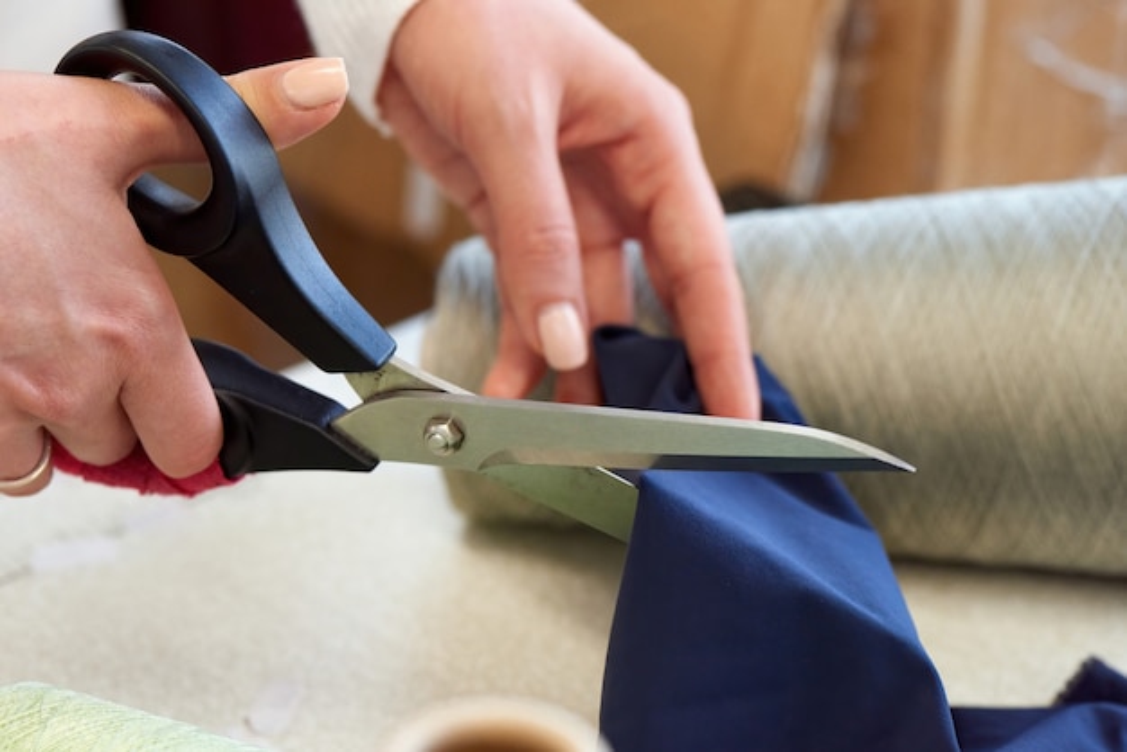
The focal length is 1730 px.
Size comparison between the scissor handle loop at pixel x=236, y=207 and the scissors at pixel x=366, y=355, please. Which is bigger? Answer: That would be the scissors.
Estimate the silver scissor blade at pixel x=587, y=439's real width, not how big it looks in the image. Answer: I'd estimate 1.5 cm.
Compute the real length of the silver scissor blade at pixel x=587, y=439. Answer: close to 14.0 cm
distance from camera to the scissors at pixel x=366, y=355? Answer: 42.4 cm from the camera.
